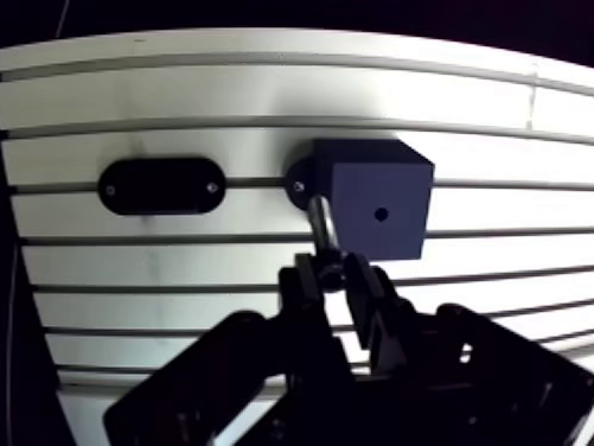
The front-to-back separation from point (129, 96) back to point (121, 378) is 10.8 centimetres.
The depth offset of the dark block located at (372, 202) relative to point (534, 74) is -4.9 centimetres.
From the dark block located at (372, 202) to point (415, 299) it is 16.8 centimetres.
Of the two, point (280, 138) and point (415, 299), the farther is point (415, 299).
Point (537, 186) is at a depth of 41.0 centimetres.
